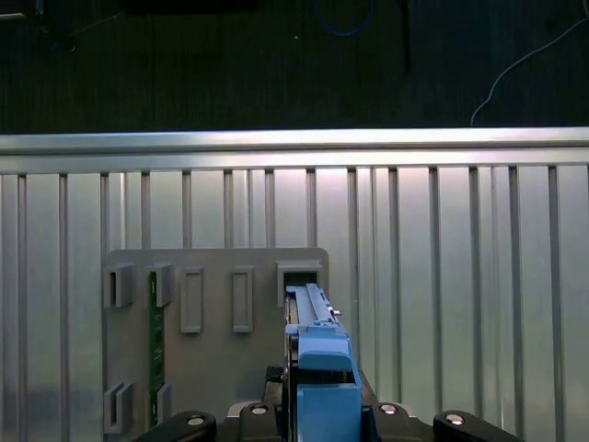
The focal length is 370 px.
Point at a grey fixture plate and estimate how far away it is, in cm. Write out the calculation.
Location: (219, 295)
Edges: (215, 249), (216, 416)
Apparent span = sqrt((216 - 215)^2 + (416 - 249)^2) = 167 px
Physical span ≈ 15.4 cm
Depth = focal length * physical span / apparent span = 370 * 15.4 / 167 = 34.1 cm
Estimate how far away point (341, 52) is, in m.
1.171
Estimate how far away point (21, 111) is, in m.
1.163
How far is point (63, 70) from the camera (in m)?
1.169
